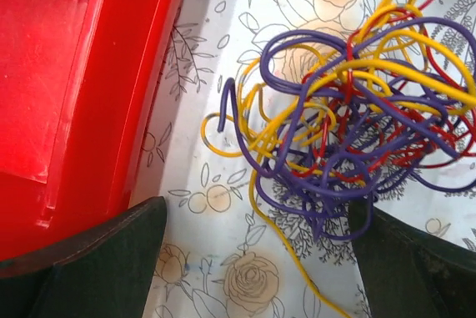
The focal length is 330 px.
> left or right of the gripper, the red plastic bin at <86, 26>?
Going by the photo, left.
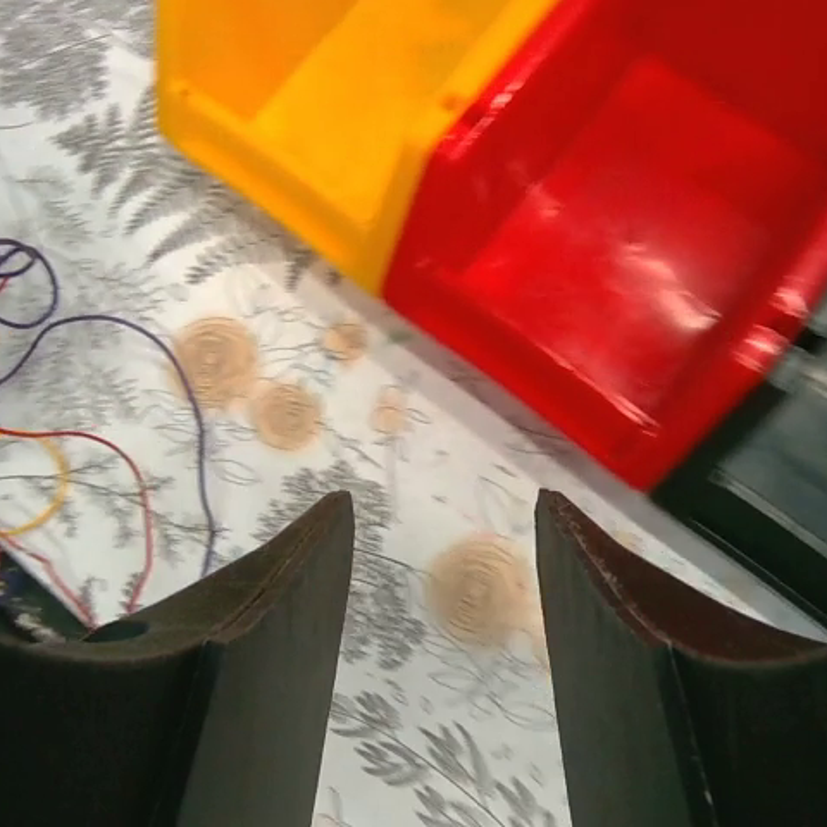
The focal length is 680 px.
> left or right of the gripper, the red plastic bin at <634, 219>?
Going by the photo, right.
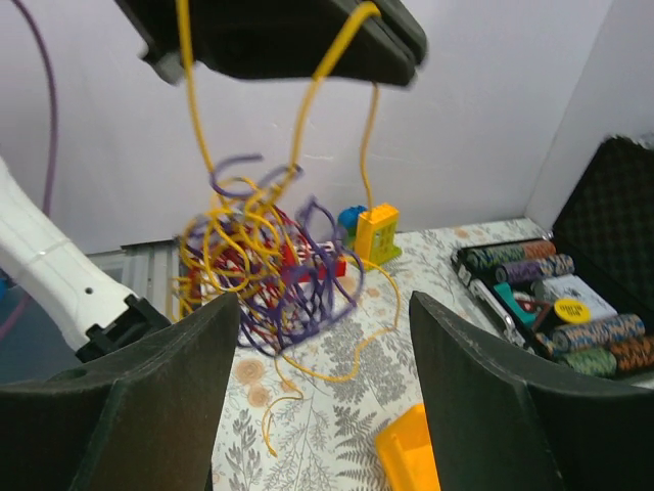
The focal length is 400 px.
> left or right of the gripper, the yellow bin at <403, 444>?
Going by the photo, right.
